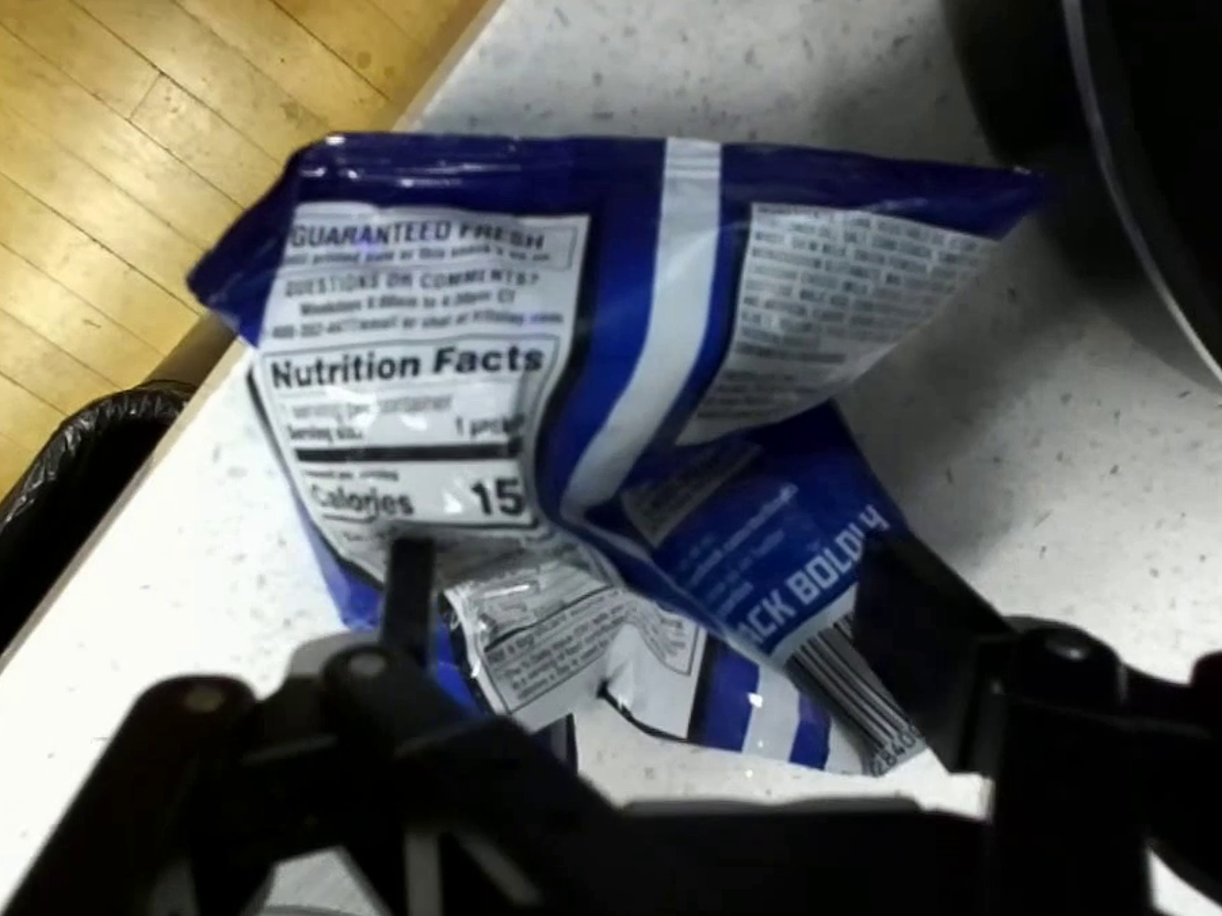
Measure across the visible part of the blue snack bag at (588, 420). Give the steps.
True size ≈ 10.2 cm
Opposite edges: (546, 722), (628, 140)
Apparent size = sqrt((628 - 546)^2 + (722 - 140)^2) = 588 px
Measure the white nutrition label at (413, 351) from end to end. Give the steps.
True size ≈ 4.7 cm
Opposite edges: (392, 526), (431, 209)
Apparent size = sqrt((431 - 392)^2 + (526 - 209)^2) = 319 px
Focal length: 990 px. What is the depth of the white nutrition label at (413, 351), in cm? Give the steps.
Distance from the camera = focal length * true size / apparent size = 990 * 4.7 / 319 = 14.6 cm
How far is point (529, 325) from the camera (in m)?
0.133
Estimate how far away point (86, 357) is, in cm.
104.0
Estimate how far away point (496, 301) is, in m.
0.136
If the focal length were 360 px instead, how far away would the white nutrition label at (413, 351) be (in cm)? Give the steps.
Distance from the camera = focal length * true size / apparent size = 360 * 4.7 / 319 = 5.3 cm
